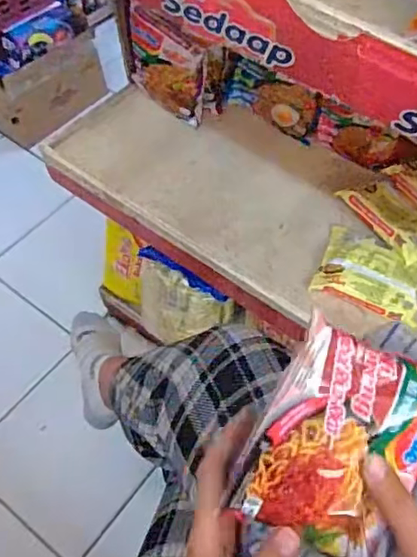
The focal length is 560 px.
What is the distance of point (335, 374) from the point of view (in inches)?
12.33

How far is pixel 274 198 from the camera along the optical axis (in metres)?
0.761

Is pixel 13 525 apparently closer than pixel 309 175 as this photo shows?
No

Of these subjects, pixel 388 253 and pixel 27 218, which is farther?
pixel 27 218

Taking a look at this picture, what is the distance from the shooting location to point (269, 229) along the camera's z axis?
2.460ft

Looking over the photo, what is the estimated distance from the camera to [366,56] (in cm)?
34.0

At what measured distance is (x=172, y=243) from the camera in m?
0.765

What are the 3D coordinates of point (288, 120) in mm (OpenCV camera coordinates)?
(125, -242, 825)

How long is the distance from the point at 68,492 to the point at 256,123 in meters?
0.756

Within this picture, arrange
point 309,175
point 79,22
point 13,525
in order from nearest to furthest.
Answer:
point 309,175 → point 13,525 → point 79,22

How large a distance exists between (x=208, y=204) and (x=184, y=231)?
0.051m

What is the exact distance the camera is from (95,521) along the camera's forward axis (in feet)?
3.542

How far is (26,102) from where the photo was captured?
4.629 ft

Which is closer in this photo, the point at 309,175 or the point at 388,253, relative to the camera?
the point at 388,253

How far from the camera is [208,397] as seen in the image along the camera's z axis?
1.608ft

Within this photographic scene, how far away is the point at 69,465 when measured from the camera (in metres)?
1.119

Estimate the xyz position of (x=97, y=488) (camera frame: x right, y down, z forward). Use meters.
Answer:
(-0.198, 0.388, 1.105)

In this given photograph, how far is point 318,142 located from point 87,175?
34.3 centimetres

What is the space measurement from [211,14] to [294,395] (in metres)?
0.285

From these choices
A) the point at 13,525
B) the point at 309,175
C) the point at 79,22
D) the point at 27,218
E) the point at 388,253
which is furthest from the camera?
the point at 27,218

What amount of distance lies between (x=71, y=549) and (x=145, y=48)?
2.832 ft

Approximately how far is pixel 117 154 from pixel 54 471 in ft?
2.072

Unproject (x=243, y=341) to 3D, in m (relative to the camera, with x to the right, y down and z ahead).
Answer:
(0.034, 0.056, 0.508)
